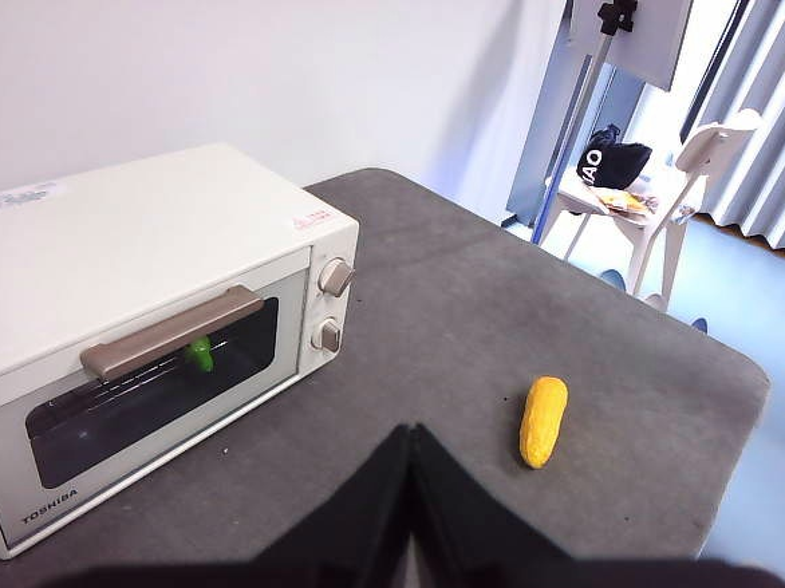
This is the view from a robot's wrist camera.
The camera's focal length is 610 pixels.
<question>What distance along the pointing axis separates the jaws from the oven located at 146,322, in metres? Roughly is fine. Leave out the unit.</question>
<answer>0.30</answer>
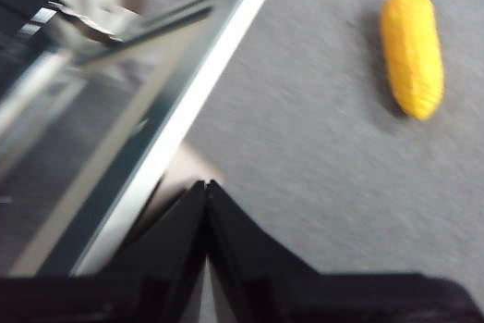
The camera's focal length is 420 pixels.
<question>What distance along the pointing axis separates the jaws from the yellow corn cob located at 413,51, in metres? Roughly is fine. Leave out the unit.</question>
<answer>0.25</answer>
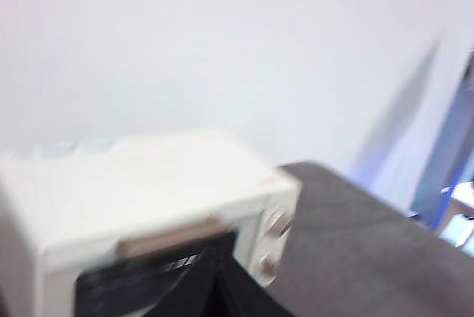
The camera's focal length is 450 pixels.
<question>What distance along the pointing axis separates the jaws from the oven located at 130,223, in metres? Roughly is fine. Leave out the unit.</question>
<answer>0.32</answer>
